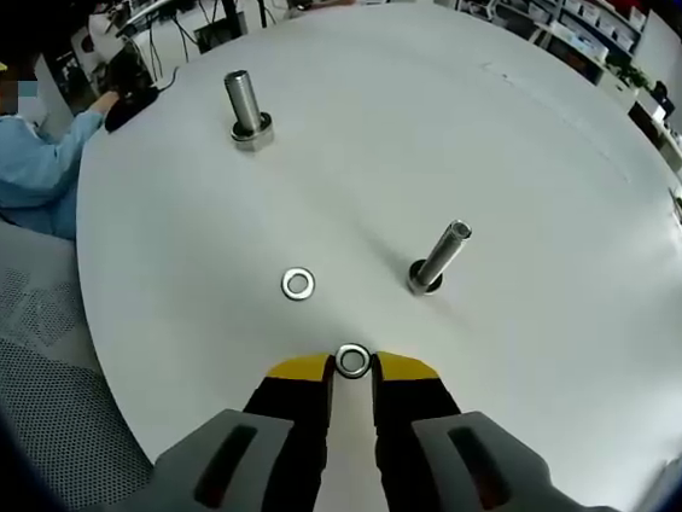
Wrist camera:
Query: how far away is the point at <128, 197> from the camera in this shot
Result: Estimated at 18.2 centimetres.
Query: depth from camera for the washer at <353, 359>
Result: Its depth is about 12.5 centimetres.
Query: The point at <423, 333> is it farther from camera than the point at <367, 169>? (yes/no)
Result: No.
Query: camera distance: the point at <467, 278> less than the point at <484, 73>? (yes/no)
Result: Yes.
Query: Say the depth of the point at <251, 320>.
Result: Looks like 13.5 centimetres.
Query: Compute the depth of the point at <414, 344> in camera coordinates.
Result: The depth is 12.7 centimetres.
